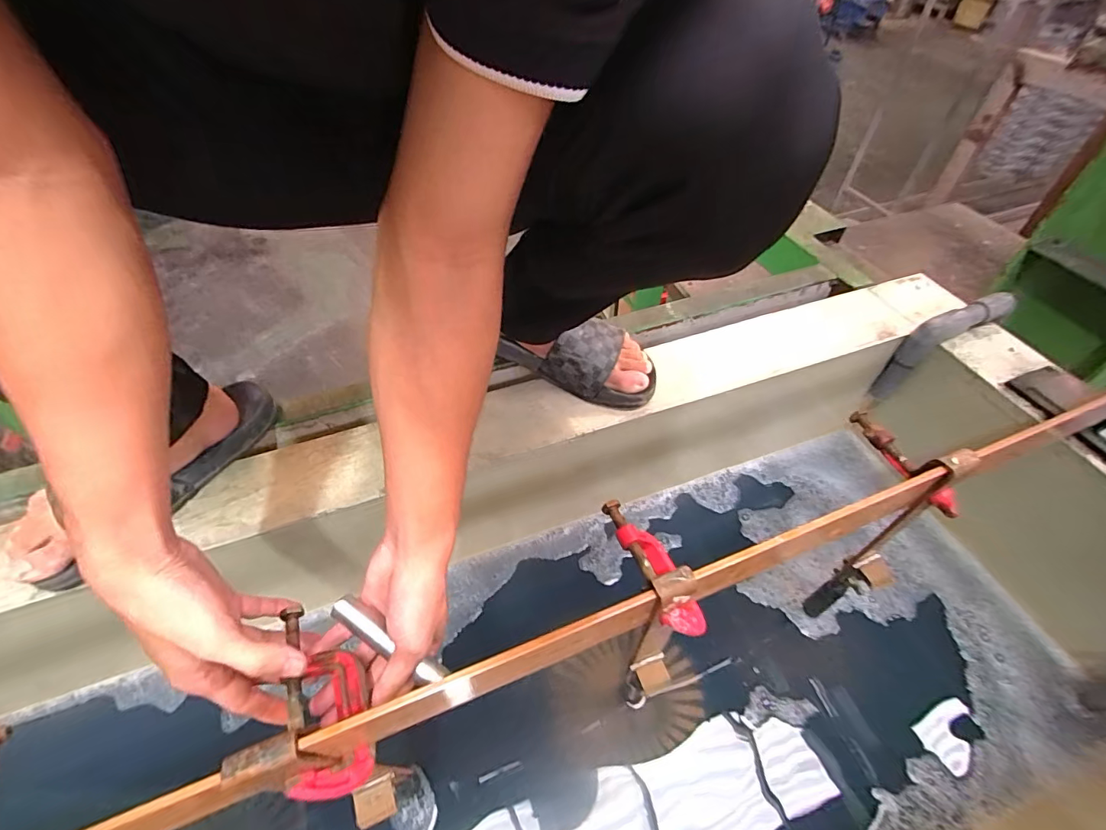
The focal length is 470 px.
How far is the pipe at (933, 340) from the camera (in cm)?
68.5
